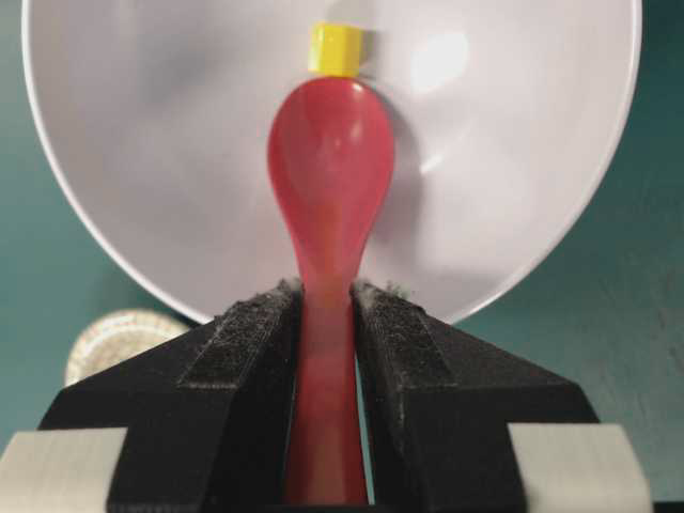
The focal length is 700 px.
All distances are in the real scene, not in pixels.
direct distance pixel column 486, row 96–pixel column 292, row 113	2.1 in
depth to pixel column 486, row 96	7.6 in
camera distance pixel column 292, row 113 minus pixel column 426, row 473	4.6 in
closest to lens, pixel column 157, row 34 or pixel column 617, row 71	Pixel column 617, row 71
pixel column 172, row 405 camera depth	3.3 in
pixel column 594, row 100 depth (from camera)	6.2 in
